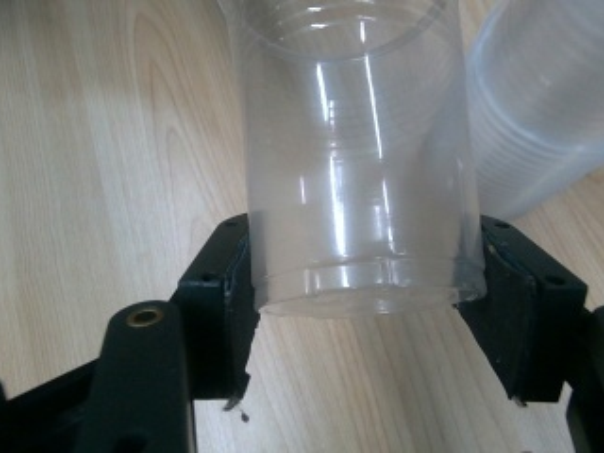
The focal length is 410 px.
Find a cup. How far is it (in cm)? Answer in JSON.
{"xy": [363, 212], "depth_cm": 7.3}
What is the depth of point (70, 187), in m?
0.238
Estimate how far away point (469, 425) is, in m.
0.200
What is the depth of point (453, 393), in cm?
20.4
